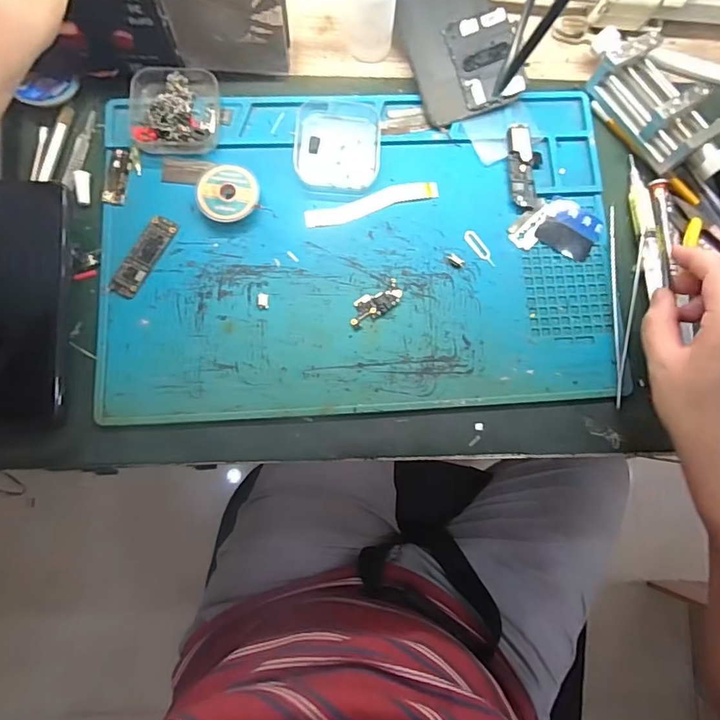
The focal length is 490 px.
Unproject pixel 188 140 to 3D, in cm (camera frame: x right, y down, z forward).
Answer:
(-12.7, -16.3, 36.8)

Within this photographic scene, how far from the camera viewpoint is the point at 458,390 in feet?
1.139

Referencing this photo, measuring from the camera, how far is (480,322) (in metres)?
0.359

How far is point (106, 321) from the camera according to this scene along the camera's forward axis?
0.352 m

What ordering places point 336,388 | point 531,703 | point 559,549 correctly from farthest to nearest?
1. point 559,549
2. point 531,703
3. point 336,388

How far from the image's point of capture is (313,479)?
0.560 meters

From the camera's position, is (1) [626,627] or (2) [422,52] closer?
(2) [422,52]

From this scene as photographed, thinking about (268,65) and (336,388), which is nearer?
(336,388)

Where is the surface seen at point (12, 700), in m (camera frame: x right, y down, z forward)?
(-0.699, 0.685, 0.997)

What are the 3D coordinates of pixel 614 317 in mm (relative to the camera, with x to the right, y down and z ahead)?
(187, -31, 355)

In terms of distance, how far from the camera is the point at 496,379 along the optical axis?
351 millimetres

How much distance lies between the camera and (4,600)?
41.25 inches

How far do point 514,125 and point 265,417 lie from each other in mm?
295

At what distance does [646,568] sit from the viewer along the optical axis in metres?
1.040

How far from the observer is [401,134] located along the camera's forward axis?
1.251ft

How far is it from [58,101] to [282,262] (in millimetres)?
207

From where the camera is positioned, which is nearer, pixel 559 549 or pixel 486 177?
pixel 486 177

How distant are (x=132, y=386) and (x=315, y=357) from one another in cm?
12.7

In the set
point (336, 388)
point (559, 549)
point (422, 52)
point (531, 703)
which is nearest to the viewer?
point (336, 388)

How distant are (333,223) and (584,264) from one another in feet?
0.637

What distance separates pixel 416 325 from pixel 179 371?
0.564 ft

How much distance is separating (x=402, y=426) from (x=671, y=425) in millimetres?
168

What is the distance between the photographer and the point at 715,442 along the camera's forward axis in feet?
0.901
